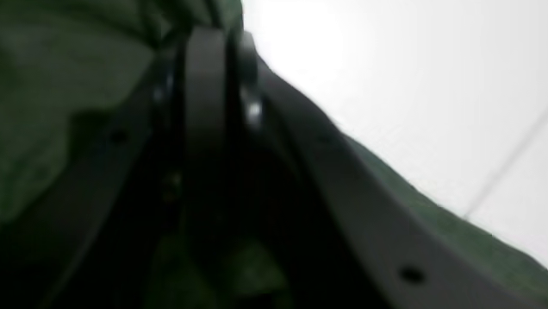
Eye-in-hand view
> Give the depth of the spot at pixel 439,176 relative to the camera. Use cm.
17.4 centimeters.
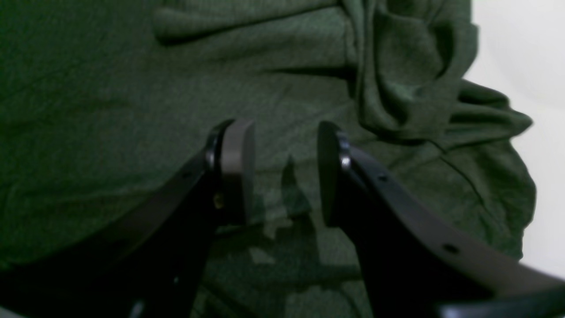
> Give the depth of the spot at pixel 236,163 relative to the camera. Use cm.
8.5 centimeters.
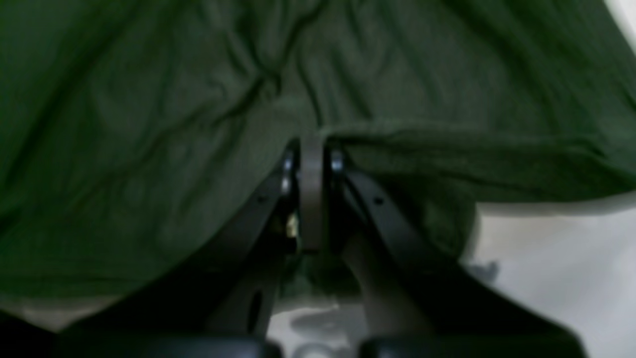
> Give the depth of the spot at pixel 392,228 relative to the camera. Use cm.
6.9 centimeters.
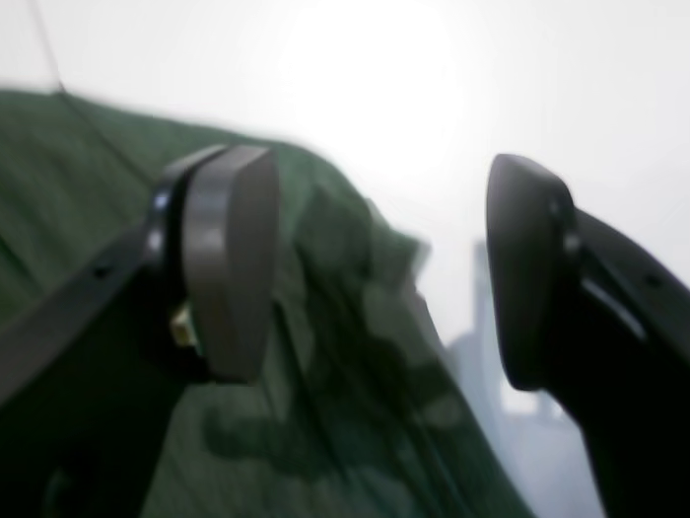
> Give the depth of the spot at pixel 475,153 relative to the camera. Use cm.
17.1 centimeters.
